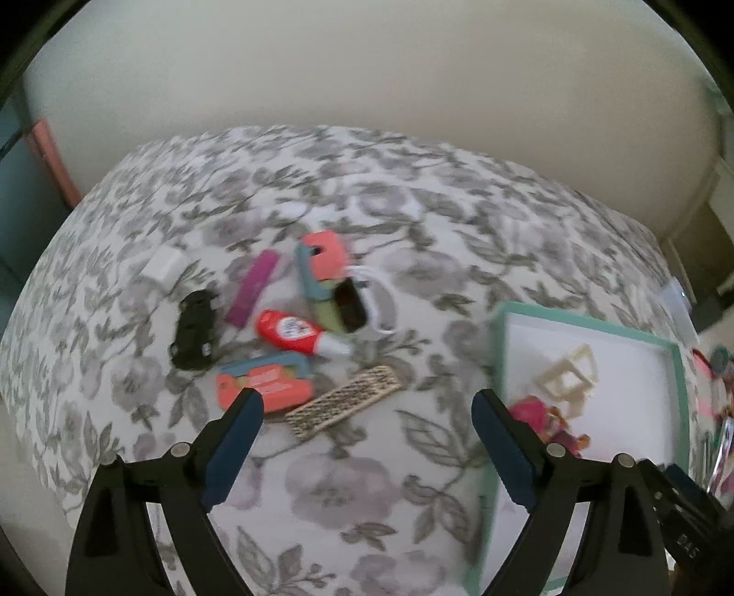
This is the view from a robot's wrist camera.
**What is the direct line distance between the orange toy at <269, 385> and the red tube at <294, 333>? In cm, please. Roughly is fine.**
4 centimetres.

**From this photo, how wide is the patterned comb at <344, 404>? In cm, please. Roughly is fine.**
2 centimetres.

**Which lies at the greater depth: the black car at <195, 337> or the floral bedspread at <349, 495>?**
The black car.

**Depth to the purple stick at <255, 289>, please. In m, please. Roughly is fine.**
0.23 metres.

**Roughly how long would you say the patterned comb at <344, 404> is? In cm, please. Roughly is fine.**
8 centimetres.

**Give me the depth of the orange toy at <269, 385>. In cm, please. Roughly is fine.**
18 centimetres.

